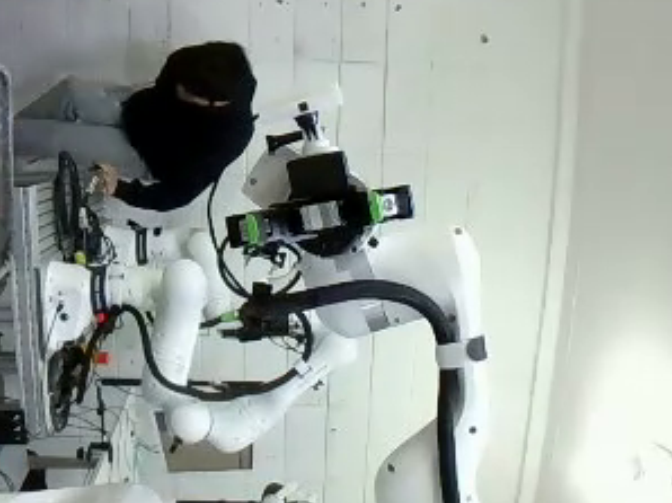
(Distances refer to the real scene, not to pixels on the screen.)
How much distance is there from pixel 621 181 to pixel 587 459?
1.177 metres

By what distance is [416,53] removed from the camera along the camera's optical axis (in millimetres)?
3489

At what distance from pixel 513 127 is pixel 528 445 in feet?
4.951

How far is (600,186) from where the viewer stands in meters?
3.238

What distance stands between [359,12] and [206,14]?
65.5 cm

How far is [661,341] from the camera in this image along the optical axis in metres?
2.728

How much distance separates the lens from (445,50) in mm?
3489

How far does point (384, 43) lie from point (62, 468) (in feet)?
7.168

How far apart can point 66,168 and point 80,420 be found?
0.763 metres

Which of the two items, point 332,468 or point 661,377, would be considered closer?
point 661,377

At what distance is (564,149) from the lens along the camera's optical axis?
11.684ft

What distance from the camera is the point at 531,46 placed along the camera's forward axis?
3479 millimetres

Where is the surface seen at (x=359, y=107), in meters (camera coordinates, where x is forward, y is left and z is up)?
(3.534, -0.109, 0.631)

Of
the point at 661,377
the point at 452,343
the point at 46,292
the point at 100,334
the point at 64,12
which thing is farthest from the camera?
the point at 64,12

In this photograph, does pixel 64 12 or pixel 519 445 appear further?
pixel 519 445

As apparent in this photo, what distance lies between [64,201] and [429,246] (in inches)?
60.55

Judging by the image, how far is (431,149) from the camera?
140.59 inches

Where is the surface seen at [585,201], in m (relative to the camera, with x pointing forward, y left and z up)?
(3.400, -1.065, 0.231)

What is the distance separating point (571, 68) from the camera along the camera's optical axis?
3468 mm

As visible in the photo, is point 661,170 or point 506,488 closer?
point 661,170

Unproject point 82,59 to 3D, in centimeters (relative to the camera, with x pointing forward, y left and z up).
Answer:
(344.1, 109.5, 87.3)

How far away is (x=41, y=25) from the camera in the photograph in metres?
3.403

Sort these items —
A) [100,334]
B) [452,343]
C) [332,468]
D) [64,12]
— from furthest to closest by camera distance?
[332,468] > [64,12] > [100,334] > [452,343]
